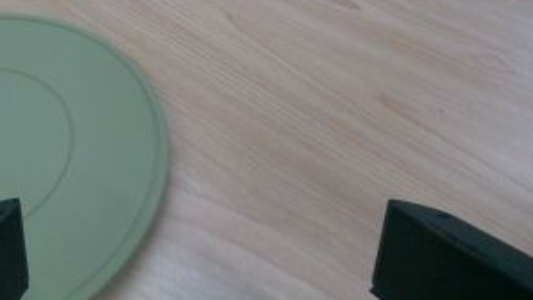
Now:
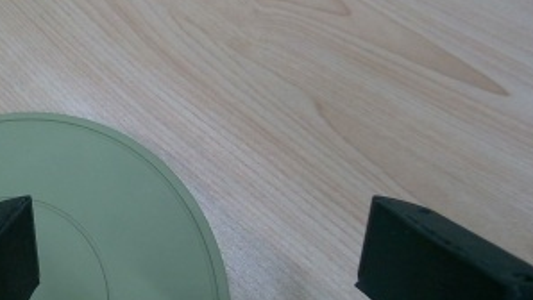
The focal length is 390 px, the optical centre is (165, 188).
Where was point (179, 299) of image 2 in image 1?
[127, 128]
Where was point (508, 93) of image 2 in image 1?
[359, 7]
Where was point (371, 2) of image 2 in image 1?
out of view
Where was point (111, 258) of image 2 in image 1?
[72, 104]
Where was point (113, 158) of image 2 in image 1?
[71, 41]
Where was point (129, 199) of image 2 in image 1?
[85, 66]
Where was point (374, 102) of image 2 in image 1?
[269, 13]
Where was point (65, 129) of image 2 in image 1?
[30, 24]
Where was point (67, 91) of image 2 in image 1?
[28, 9]
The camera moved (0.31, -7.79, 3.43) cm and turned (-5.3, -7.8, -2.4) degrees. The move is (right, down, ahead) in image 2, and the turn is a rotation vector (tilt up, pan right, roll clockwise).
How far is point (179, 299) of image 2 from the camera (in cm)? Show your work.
Match in image 1: (127, 128)
Lens distortion: small
Without the rotation = (127, 128) rotated by (5.3, 7.8, 2.4) degrees = (183, 90)
Disparity in y = 90 - 299 = -209 px
Pixels from centre = 90 - 188 = -98 px
Depth = (focal length * move down - pixels from centre * move ahead) / disparity = (390 * (-7.79) - (-98) * 3.43) / (-209) = (-3038.1 - (-336.14)) / (-209) = -2701.96 / (-209) = 12.9 cm
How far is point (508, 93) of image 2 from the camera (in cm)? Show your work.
Match in image 1: (359, 7)
Lens distortion: small
Without the rotation = (359, 7) rotated by (5.3, 7.8, 2.4) degrees = (453, -47)
Disparity in y = -47 - 93 = -140 px
Pixels from centre = -47 - 188 = -235 px
Depth = (focal length * move down - pixels from centre * move ahead) / disparity = (390 * (-7.79) - (-235) * 3.43) / (-140) = (-3038.1 - (-806.05)) / (-140) = -2232.05 / (-140) = 15.9 cm
